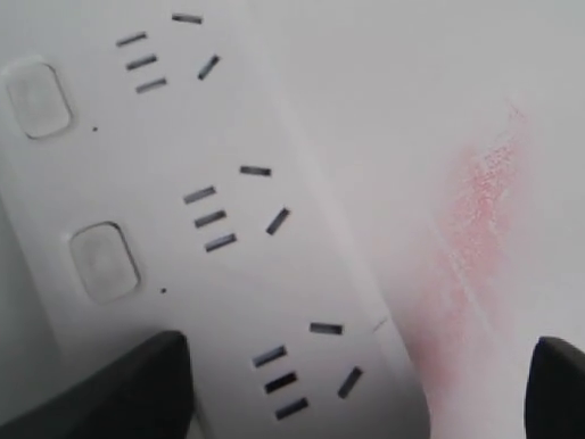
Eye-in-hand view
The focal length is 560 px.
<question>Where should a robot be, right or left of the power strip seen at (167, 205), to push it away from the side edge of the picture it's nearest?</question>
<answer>left</answer>
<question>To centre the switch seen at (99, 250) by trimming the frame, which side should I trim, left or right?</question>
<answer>right</answer>
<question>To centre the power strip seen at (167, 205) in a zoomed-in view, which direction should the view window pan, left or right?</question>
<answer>left</answer>
